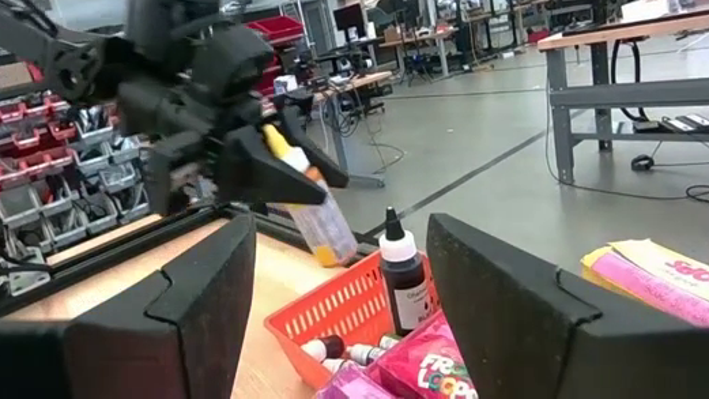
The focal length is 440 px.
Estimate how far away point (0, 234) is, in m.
0.611
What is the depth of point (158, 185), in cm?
28.3
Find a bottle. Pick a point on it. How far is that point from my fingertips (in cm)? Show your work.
Where the fingertips would meet: pixel (339, 231), depth ≈ 10.9 cm
Bottle: pixel (402, 270), depth ≈ 33.7 cm
Ahead = object depth - fingertip depth = 33.7 - 10.9 = 22.8 cm
Right of the fingertips ≈ 7.0 cm
Down from the fingertips ≈ 6.8 cm
Total distance = sqrt(ahead^2 + right^2 + down^2) = sqrt(22.8^2 + 7.0^2 + 6.8^2) = 24.8 cm
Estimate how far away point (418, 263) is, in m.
0.338
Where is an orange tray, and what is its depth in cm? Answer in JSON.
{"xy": [342, 309], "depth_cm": 38.1}
